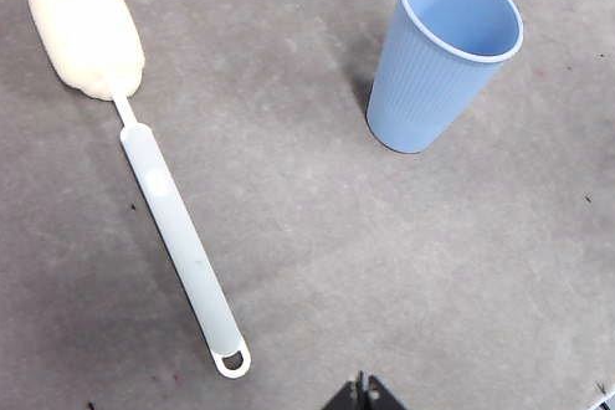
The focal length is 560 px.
With the cup as the reference, the grey handle lies to the left in the picture.
The grey handle is the target; the vertical direction the cup needs to travel in the image is down.
